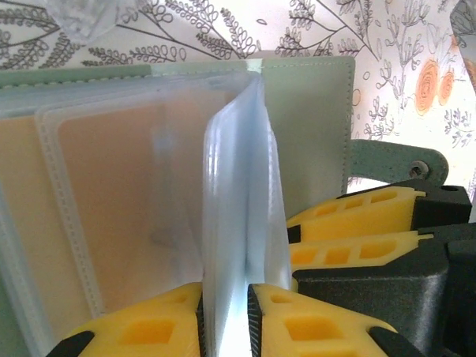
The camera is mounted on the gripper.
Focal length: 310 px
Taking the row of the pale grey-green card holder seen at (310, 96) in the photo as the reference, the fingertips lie below it.
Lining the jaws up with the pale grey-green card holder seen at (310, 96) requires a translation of 36 mm to the right and 47 mm up.
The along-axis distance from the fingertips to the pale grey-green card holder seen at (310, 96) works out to 73 mm.
